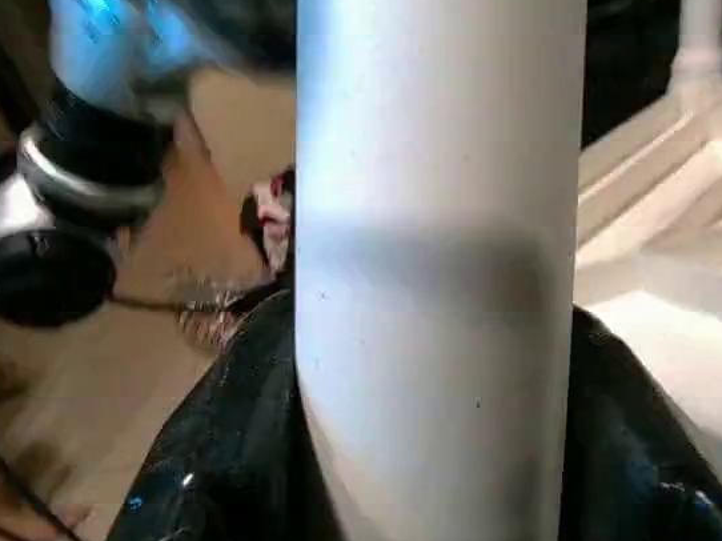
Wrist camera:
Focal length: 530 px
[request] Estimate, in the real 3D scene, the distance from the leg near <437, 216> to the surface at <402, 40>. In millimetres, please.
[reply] Estimated: 23 millimetres.
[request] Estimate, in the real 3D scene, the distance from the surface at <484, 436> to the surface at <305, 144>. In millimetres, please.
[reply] Estimated: 49 millimetres.
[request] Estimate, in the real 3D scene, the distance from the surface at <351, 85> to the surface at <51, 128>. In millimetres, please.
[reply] Estimated: 271 millimetres.
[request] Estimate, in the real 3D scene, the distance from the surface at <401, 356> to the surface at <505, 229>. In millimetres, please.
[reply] Estimated: 22 millimetres.
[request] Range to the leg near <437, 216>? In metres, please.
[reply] Around 0.067 metres.
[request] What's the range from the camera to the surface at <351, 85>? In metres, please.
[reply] 0.070 metres or so.
